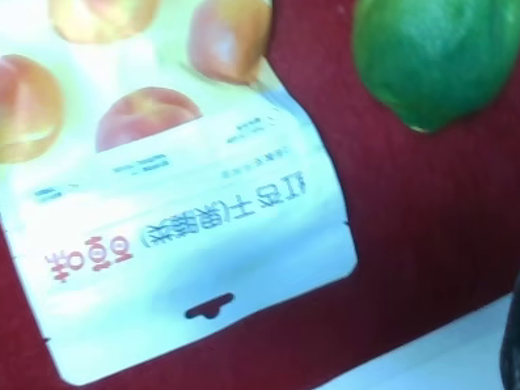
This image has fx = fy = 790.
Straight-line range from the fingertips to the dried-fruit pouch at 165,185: 193 millimetres.
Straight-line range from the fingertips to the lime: 204 millimetres.
